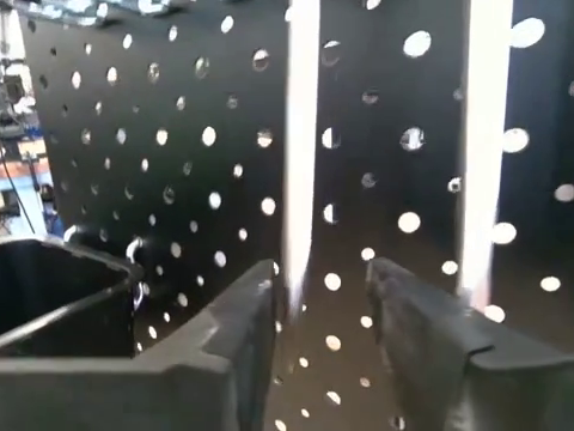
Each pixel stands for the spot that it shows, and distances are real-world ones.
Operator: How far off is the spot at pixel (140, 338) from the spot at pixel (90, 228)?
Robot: The spot at pixel (90, 228) and the spot at pixel (140, 338) sit about 6.4 centimetres from each other.
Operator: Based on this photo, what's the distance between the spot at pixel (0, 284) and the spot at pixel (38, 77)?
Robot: The estimated distance from the spot at pixel (38, 77) to the spot at pixel (0, 284) is 10.7 centimetres.
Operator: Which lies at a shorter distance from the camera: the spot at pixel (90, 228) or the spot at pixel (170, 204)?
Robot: In this photo, of the spot at pixel (90, 228) and the spot at pixel (170, 204), the one closer to the camera is the spot at pixel (170, 204).
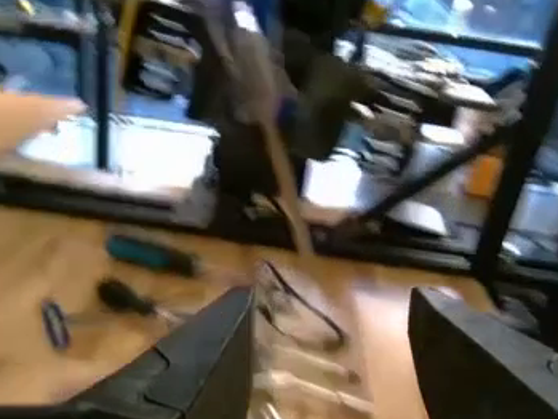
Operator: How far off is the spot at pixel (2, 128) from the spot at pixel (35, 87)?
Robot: The spot at pixel (35, 87) and the spot at pixel (2, 128) sit about 224.5 centimetres from each other.
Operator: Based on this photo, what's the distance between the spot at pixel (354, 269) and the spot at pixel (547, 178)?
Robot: The estimated distance from the spot at pixel (547, 178) to the spot at pixel (354, 269) is 154.2 centimetres.
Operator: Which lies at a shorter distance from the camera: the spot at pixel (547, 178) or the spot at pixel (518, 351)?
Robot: In this photo, of the spot at pixel (547, 178) and the spot at pixel (518, 351), the one closer to the camera is the spot at pixel (518, 351).
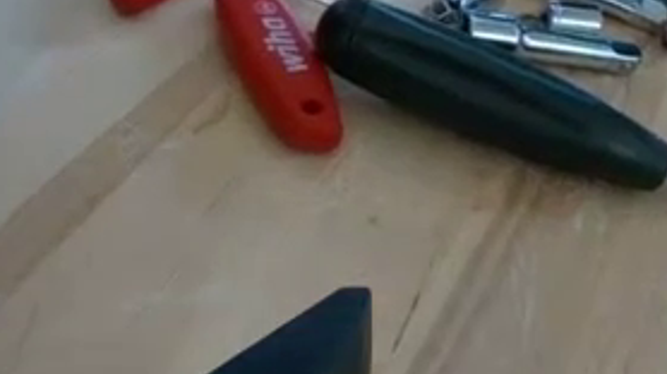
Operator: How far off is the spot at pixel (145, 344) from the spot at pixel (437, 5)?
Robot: The spot at pixel (437, 5) and the spot at pixel (145, 344) sit about 16.1 centimetres from each other.
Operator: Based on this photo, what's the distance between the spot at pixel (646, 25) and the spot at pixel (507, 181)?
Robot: The estimated distance from the spot at pixel (507, 181) to the spot at pixel (646, 25) is 11.2 centimetres.
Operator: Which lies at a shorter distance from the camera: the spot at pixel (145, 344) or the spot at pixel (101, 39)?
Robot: In this photo, of the spot at pixel (145, 344) and the spot at pixel (101, 39), the one closer to the camera is the spot at pixel (145, 344).
